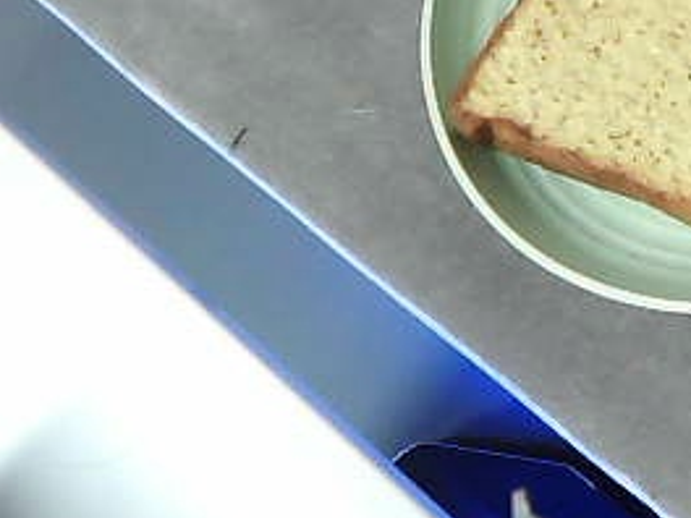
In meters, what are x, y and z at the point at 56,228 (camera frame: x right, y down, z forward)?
(-0.105, -0.010, 0.459)

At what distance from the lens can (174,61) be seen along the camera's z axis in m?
0.459

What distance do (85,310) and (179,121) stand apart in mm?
76

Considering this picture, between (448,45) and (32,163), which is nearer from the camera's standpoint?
(448,45)

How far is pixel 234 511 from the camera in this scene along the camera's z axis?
1.284ft

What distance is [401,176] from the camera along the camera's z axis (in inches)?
15.82

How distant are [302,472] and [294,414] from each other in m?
0.020

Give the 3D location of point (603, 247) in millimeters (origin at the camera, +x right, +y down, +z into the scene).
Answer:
(77, -4, 350)

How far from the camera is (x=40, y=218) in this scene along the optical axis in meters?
0.464

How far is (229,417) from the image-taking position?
0.403 m

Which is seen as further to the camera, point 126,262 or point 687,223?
point 126,262

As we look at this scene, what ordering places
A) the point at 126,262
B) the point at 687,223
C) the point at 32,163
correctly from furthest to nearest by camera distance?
the point at 32,163, the point at 126,262, the point at 687,223

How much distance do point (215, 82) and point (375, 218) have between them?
3.48 inches

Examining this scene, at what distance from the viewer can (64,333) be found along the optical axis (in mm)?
443

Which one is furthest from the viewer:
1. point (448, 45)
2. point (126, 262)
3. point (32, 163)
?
point (32, 163)

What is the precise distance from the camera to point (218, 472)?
1.306ft

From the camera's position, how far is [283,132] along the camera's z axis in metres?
0.428

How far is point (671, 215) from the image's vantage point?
0.340 meters

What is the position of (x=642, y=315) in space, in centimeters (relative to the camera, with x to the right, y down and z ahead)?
(9.0, 1.7, 35.0)

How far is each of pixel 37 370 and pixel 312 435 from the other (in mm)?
114

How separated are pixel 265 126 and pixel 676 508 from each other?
0.200 metres

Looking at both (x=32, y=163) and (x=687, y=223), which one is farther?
(x=32, y=163)

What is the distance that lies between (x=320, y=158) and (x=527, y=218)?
0.293 feet
